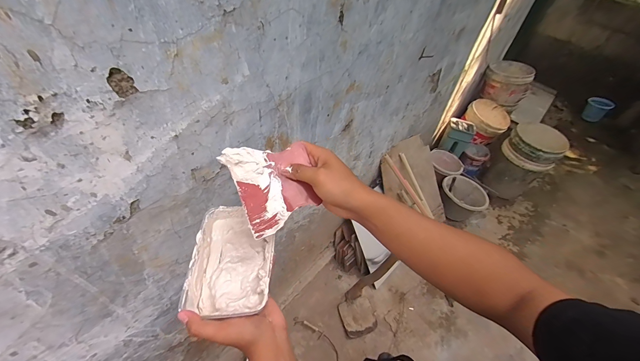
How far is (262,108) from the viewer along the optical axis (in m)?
0.555

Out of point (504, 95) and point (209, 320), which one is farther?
point (504, 95)

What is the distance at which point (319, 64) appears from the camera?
621mm

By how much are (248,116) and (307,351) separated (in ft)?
3.980

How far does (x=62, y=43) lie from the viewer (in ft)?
0.930

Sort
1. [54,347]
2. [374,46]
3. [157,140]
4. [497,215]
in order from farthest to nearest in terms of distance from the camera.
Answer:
[497,215] → [374,46] → [54,347] → [157,140]

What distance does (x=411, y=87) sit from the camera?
117.9cm

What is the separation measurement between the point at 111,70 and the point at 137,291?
443mm

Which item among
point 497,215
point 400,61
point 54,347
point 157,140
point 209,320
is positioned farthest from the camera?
point 497,215

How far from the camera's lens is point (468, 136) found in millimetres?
2172

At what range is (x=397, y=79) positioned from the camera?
1.010m

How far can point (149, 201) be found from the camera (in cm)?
46.8

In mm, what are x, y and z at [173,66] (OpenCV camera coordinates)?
(-202, -157, 379)

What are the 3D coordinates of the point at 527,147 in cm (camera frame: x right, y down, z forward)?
(139.0, -22.2, 185.0)

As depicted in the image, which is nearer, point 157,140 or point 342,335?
point 157,140

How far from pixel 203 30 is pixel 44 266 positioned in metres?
0.403

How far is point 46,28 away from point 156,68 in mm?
108

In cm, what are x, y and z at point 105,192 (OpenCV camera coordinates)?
(-31.4, 1.8, 40.3)

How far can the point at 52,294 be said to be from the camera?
0.424 m

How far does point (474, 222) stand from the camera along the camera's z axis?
192.7cm

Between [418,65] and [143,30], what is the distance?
3.272 feet

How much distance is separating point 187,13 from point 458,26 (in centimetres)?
126.2

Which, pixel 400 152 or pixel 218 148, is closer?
pixel 218 148
